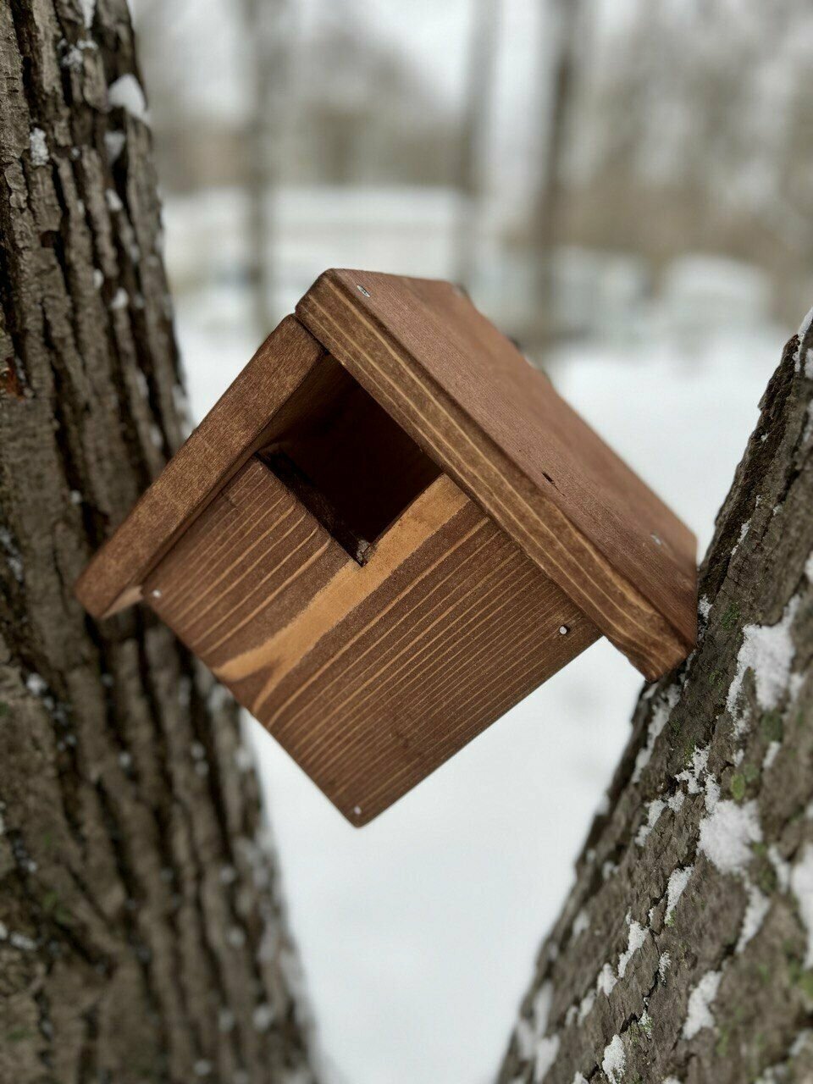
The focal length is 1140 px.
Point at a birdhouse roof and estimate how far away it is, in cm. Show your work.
Location: (463, 439)
Edge pixels: (224, 395), (688, 530)
Apparent size = √((688 − 224)² + (530 − 395)²) = 483 px
Actual size ≈ 19.2 cm
Distance = focal length × actual size ÷ apparent size = 1140 × 19.2 ÷ 483 = 45.3 cm
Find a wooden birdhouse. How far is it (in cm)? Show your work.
Location: (398, 535)
Edge pixels: (120, 527), (693, 553)
Apparent size = √((693 − 120)² + (553 − 527)²) = 574 px
Actual size ≈ 24.8 cm
Distance = focal length × actual size ÷ apparent size = 1140 × 24.8 ÷ 574 = 49.3 cm
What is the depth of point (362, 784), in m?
0.54
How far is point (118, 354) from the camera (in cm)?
57.8
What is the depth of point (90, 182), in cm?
54.3
